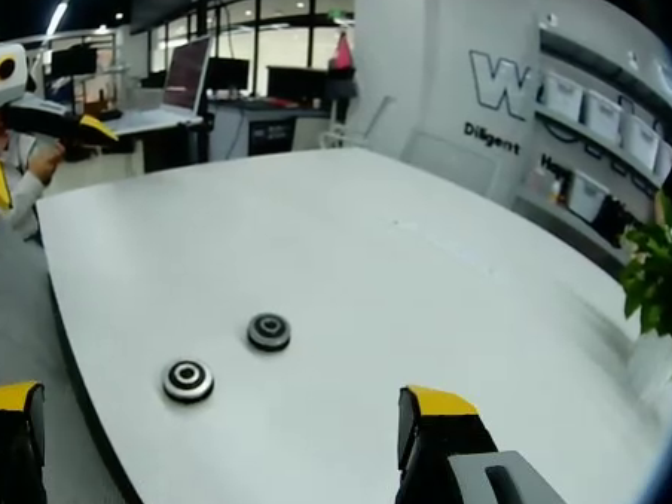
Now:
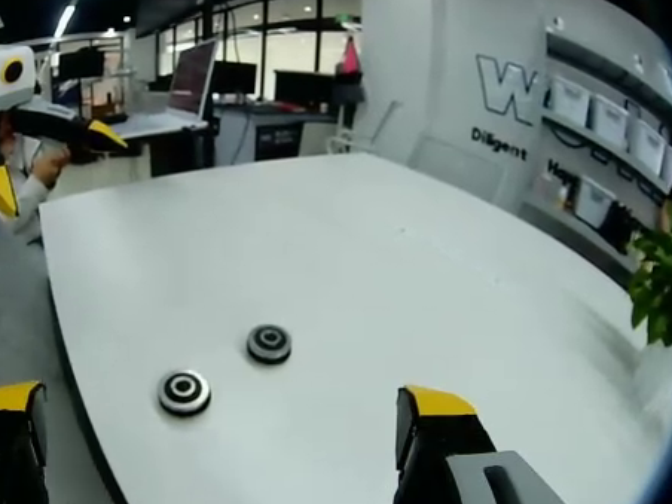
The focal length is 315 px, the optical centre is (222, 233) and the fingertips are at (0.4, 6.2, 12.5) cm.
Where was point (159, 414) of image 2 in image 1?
[164, 401]
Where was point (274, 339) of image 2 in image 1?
[274, 327]
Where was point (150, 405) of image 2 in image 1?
[155, 392]
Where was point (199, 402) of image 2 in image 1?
[202, 390]
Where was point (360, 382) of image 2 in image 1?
[358, 371]
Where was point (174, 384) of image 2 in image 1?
[178, 371]
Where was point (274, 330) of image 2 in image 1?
[273, 318]
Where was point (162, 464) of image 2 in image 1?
[168, 451]
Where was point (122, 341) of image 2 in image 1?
[124, 332]
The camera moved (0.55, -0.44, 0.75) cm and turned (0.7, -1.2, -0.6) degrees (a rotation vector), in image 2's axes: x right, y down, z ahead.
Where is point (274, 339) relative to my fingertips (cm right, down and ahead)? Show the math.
Same point in image 1: (274, 327)
Lens distortion: small
Corrected for the turn = (274, 327) rotated by (-0.7, 1.2, 0.6) degrees = (280, 332)
Disparity in y = 332 - 339 = -7 px, too small to triangulate
Depth ≈ 28.3 cm
Right of the camera ≈ 4.9 cm
Down from the camera ≈ 10.0 cm
Offset = (right, down, depth) - fingertips = (4.9, 10.0, 28.3) - (0.4, 6.2, 12.5) = (4.5, 3.8, 15.8) cm
Between the fingers? no
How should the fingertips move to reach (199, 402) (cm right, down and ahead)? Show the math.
Same point in image 1: (202, 390)
Lens distortion: too large to triangulate
Depth ≈ 22.1 cm
Right of the camera ≈ -1.8 cm
Down from the camera ≈ 13.2 cm
Offset = (right, down, depth) - fingertips = (-1.8, 13.2, 22.1) - (0.4, 6.2, 12.5) = (-2.2, 7.0, 9.6) cm
Between the fingers? no
